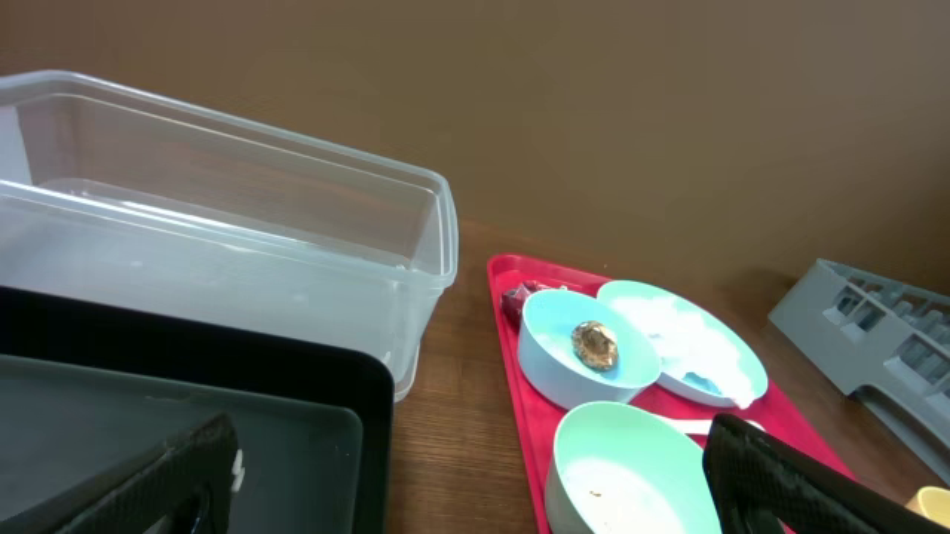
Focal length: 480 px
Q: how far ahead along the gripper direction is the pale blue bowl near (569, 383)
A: Still 20.7 centimetres.
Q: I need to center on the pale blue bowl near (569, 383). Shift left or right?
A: I'd say right.
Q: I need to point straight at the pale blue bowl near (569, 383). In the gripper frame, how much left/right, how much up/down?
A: It's 6.8 centimetres to the right and 15.7 centimetres down.
